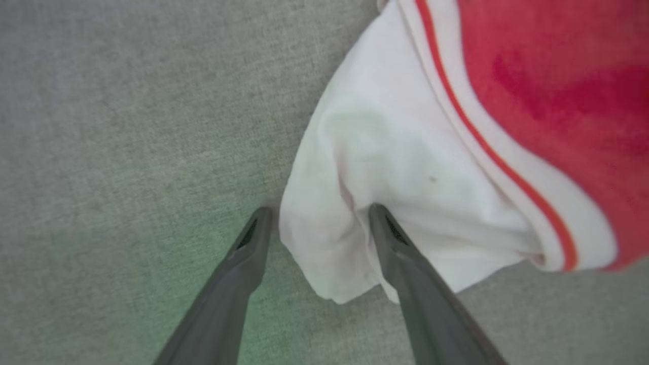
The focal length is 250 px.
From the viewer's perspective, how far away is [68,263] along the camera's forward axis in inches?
3.83

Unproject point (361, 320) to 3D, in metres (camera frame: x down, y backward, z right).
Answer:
(0.054, -0.105, 0.015)

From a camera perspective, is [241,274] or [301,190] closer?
[241,274]

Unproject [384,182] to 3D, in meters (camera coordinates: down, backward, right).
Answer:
(-0.004, -0.094, 0.022)

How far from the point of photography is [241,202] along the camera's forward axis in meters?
0.099

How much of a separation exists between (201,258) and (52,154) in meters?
0.075

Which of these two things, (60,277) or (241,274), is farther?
(60,277)

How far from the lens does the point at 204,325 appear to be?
2.31 inches

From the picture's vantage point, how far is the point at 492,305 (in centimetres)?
10.9

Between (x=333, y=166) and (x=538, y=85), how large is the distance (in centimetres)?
8.6

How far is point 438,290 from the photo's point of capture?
6.3 centimetres

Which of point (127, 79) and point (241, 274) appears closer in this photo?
point (241, 274)

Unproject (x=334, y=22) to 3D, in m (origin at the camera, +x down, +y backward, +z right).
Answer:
(-0.069, -0.098, 0.004)

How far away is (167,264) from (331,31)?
11.5 centimetres

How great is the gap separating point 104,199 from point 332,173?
0.303 ft

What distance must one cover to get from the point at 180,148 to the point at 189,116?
13 mm

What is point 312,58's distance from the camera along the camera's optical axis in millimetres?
98

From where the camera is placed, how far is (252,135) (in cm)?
9.8

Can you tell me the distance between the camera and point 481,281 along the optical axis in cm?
10.7

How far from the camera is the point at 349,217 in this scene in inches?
3.73

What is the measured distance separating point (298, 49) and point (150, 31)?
0.198 feet
